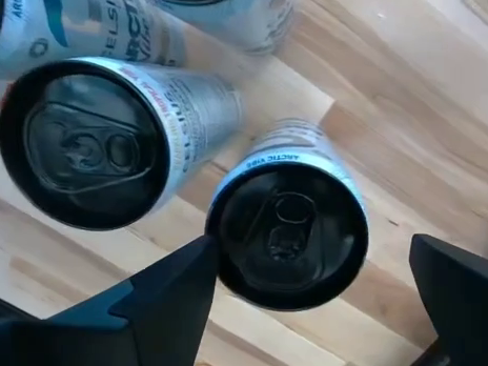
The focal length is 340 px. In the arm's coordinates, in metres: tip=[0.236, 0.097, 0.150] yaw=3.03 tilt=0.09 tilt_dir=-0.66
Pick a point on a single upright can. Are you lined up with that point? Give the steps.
Single upright can: pixel (286, 231)
Spot straight below the gripper: (318, 239)
Offset right in the image ≈ -0.011 m
Offset up in the image ≈ 0.003 m
Image right, in the arm's axes = (cos(yaw), sin(yaw)) = (cos(3.03), sin(3.03)) = (-0.994, 0.111)
Image up, in the arm's axes = (-sin(yaw), cos(yaw)) = (-0.111, -0.994)
Move = offset right · image right + offset up · image up = -0.011 · (-0.994, 0.111) + 0.003 · (-0.111, -0.994) = (0.011, -0.004) m
New position = tip + move = (0.236, 0.097) + (0.011, -0.004) = (0.247, 0.093) m
Distance to move = √(0.011² + (-0.004)²) = 0.012 m
Lined up (within 0.02 m)? 0.012 < 0.02, so yes
